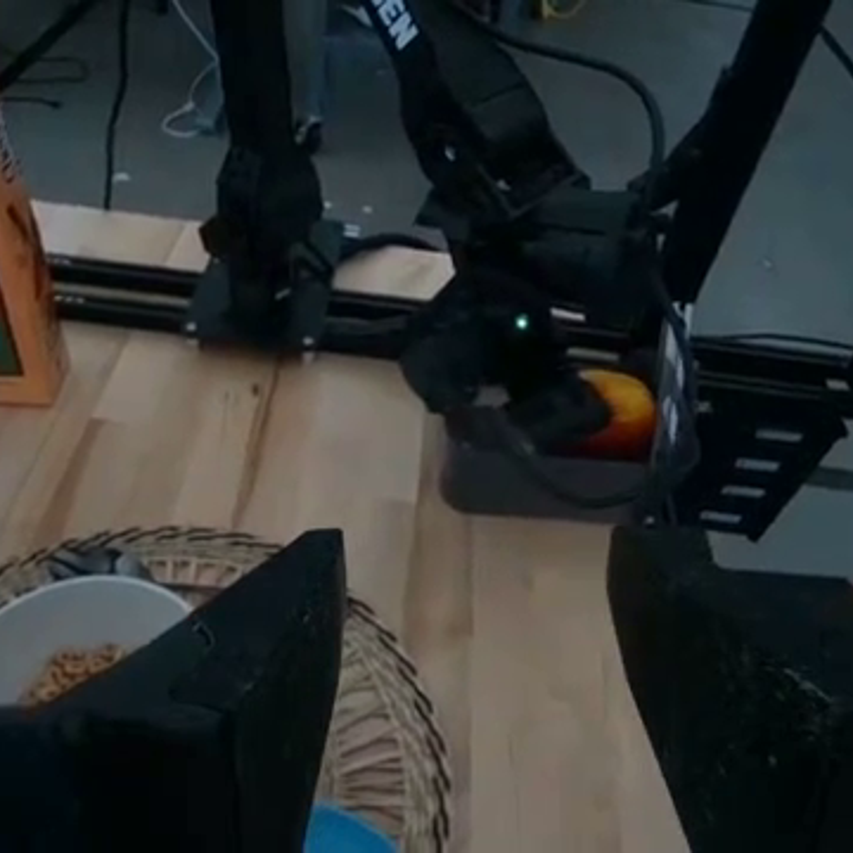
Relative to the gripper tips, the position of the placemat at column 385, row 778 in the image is lower.
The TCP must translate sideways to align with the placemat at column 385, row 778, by 3.3 cm left.
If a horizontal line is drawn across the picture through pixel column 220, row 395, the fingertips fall below it.
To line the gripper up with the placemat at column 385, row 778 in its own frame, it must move 30.5 cm down.
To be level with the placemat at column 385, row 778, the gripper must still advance 27.4 cm.
